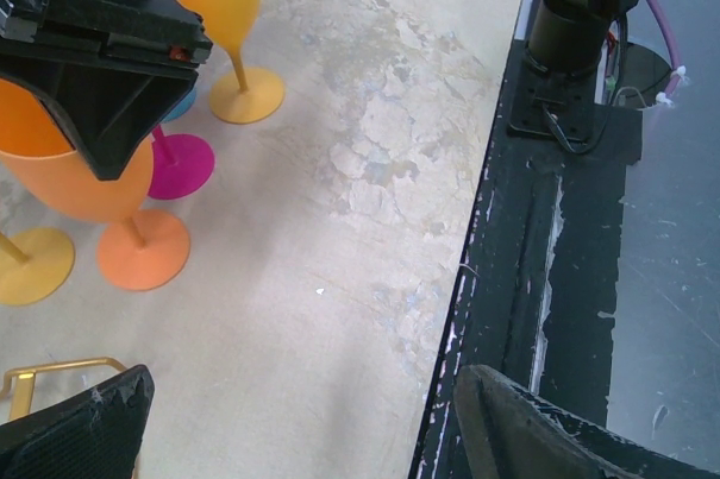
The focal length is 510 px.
For the fingers to line up with the stem at (233, 54), the hand should shift 3.3 inches left.
The approach-axis offset between the TCP and the stem at (233, 54) is 14.6 inches.
